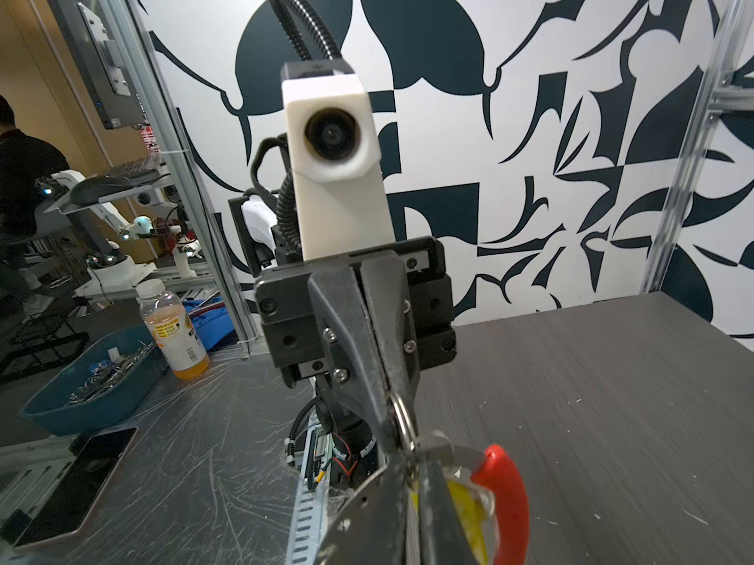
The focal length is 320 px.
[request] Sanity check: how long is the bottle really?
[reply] 20.3 centimetres
